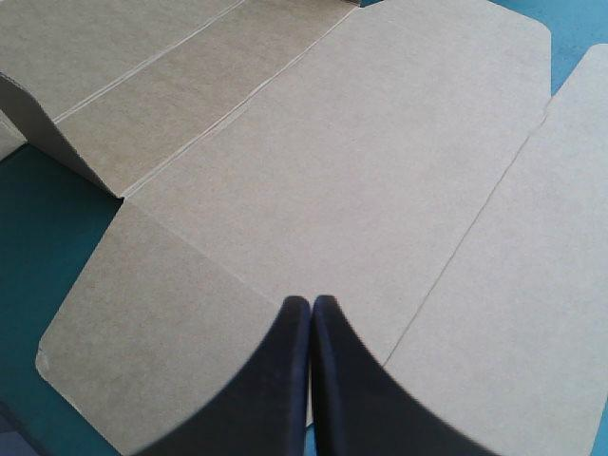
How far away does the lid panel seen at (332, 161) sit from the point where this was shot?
12.9 inches
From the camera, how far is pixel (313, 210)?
11.9 inches
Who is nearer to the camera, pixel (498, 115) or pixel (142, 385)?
pixel (142, 385)
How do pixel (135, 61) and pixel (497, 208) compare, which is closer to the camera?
pixel (497, 208)
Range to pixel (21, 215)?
11.6 inches
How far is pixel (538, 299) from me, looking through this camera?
10.6 inches
